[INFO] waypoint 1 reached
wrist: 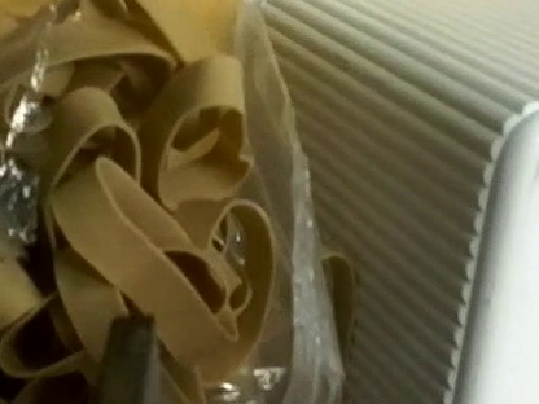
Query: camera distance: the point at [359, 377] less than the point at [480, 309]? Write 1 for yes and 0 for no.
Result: 0
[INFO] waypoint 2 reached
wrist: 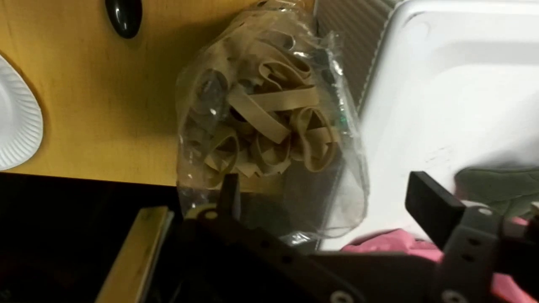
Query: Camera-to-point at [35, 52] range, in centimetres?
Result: 33.8 centimetres
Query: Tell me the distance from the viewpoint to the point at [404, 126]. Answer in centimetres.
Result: 24.2 centimetres
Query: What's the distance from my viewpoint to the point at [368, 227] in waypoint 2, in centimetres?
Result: 33.3 centimetres
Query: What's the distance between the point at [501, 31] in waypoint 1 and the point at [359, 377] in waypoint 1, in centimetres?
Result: 10.7 centimetres
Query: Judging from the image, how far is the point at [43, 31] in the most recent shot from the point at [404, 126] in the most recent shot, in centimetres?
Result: 36.9 centimetres
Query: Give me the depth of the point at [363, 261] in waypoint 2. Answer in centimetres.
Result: 8.9 centimetres
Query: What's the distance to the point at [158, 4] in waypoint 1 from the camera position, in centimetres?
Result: 21.4 centimetres
